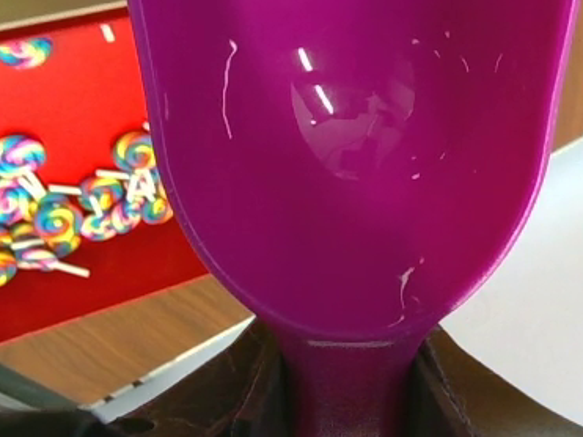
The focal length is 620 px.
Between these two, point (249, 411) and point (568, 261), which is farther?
point (568, 261)

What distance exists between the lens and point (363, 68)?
10.5 centimetres

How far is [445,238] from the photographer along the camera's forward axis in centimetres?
10.0

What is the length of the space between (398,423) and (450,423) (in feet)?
0.131

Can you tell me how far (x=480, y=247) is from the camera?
9.6 cm

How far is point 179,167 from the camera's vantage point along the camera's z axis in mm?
98

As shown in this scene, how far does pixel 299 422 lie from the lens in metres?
0.110

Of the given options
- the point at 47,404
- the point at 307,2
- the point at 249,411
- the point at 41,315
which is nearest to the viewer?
the point at 249,411

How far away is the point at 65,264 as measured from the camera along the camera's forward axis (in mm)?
386

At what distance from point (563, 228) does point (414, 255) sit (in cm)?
53.2

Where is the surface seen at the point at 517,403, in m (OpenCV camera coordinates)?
(0.030, 0.025, 0.079)

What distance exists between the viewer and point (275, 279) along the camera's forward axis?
0.334 feet

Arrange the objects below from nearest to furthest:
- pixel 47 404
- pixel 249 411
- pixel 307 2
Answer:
1. pixel 249 411
2. pixel 307 2
3. pixel 47 404

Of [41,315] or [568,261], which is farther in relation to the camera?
[568,261]

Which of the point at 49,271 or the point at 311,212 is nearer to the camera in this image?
the point at 311,212

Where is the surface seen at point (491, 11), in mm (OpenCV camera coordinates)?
(31, -32, 93)

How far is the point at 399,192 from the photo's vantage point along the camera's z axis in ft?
0.345

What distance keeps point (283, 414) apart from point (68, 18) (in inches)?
7.90

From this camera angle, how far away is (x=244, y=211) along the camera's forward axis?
0.103 meters

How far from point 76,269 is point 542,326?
0.386m

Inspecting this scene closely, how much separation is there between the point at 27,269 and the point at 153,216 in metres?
0.080

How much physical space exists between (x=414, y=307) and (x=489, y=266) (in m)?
0.014

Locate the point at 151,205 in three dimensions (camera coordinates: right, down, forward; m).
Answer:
(-0.086, -0.008, 0.396)
